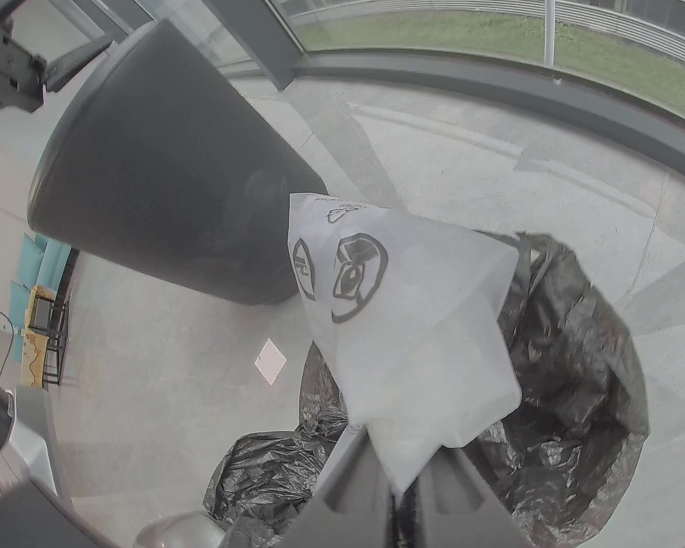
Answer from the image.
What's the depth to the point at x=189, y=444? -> Approximately 62.0 centimetres
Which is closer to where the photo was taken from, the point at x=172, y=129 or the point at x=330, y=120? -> The point at x=172, y=129
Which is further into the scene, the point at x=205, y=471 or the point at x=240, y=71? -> The point at x=240, y=71
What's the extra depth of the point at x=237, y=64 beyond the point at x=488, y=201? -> Approximately 90.3 centimetres
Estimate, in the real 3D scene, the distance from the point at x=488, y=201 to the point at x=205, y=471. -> Approximately 87.3 centimetres
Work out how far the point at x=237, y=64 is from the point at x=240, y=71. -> Approximately 17.9 centimetres
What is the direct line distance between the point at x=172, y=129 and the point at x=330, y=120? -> Approximately 53.6 centimetres
